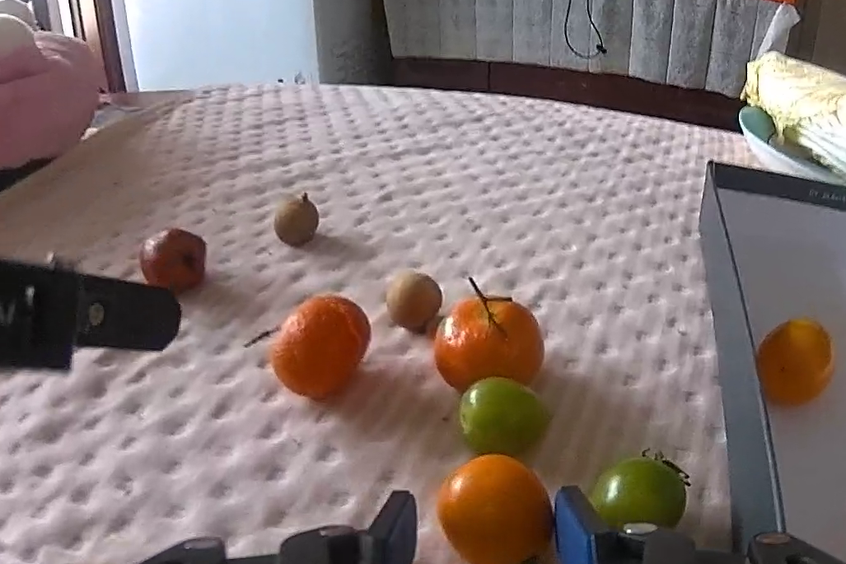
Let me know the depth of the smooth orange fruit near [493, 509]. Use centimetres. Tell me briefly.
Close to 13.8 centimeters.
Let me know the depth of the pink plush toy near [8, 100]. Use centimetres. Tell me briefly.
Close to 35.9 centimeters.
Let me know the depth of the red fruit near [173, 259]. Use centimetres. Tell me briefly.
Close to 27.0 centimeters.
Wider than 5.3 centimeters? I mean the smooth orange fruit near [493, 509]. Answer yes or no.
No.
Say how far the smooth orange fruit near [493, 509] is from the pink plush toy near [8, 100]. Use centimetres. Tell me briefly.
My estimate is 51.5 centimeters.
